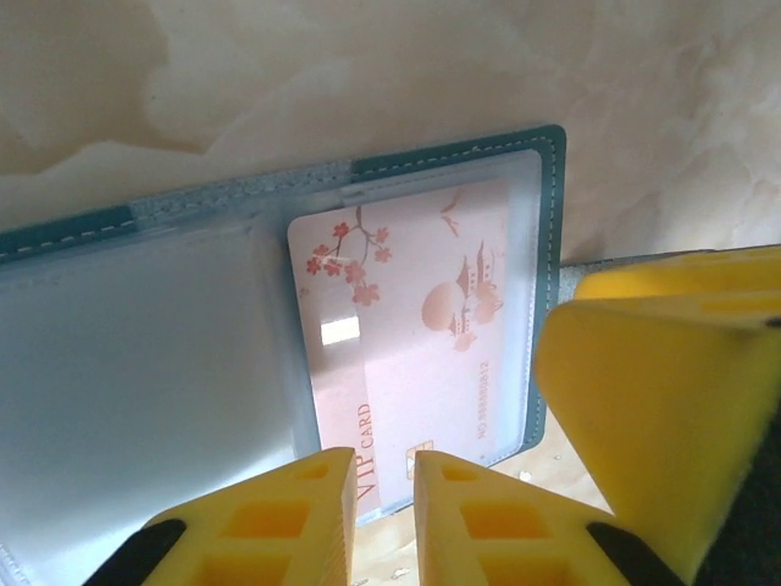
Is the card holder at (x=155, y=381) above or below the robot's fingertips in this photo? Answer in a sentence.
The card holder at (x=155, y=381) appears above the robot's fingertips in the photo.

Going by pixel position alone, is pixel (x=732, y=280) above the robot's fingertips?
Yes.

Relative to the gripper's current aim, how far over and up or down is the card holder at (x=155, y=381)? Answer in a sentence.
Lining the jaws up with the card holder at (x=155, y=381) requires a translation of 0.048 m left and 0.013 m up.

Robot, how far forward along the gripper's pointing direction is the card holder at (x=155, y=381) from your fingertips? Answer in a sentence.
Depth-wise, along the approach, the card holder at (x=155, y=381) lies in front of the fingers by 0.012 m.

